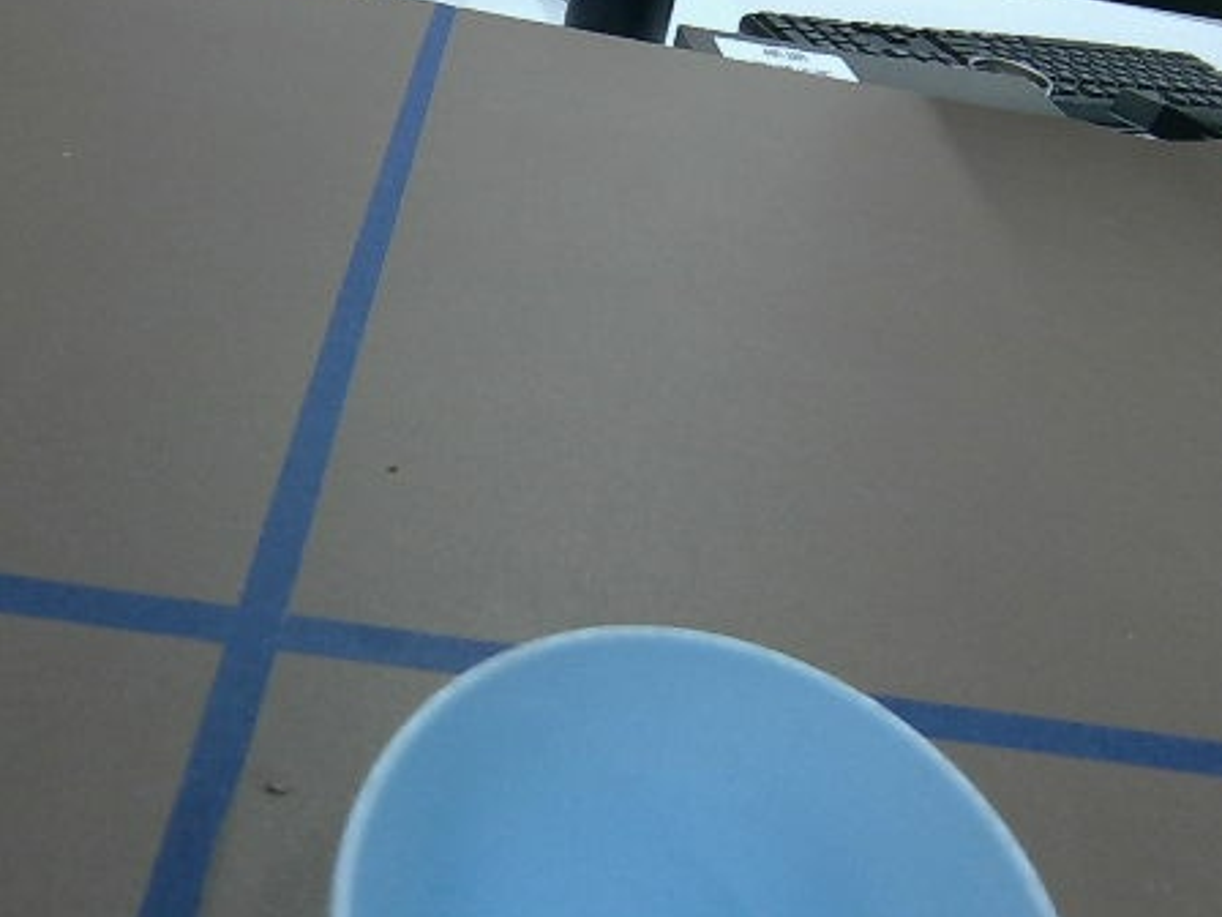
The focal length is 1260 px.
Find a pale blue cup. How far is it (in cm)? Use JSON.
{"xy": [639, 836], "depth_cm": 17.3}
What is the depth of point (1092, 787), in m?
0.267
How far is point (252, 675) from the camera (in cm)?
24.9
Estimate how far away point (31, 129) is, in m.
0.413
